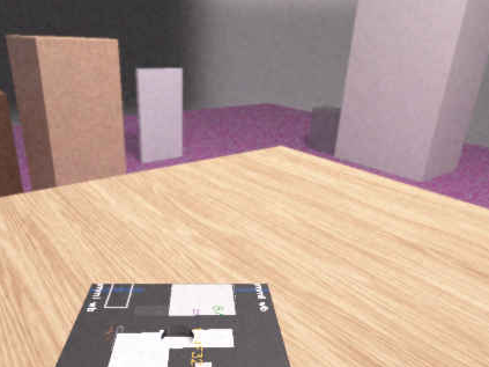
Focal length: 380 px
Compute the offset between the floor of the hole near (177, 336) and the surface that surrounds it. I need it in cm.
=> 0.4
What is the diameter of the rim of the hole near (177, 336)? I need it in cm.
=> 1.5
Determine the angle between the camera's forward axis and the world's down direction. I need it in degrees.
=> 70
